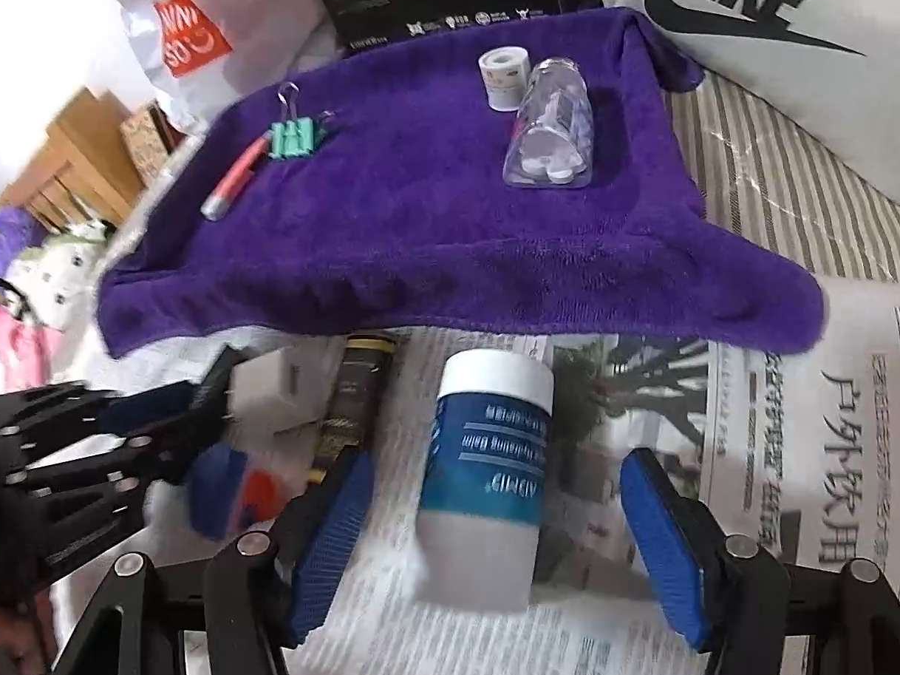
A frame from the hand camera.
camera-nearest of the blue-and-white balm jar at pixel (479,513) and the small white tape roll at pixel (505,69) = blue-and-white balm jar
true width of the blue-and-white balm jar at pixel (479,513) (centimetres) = 3.2
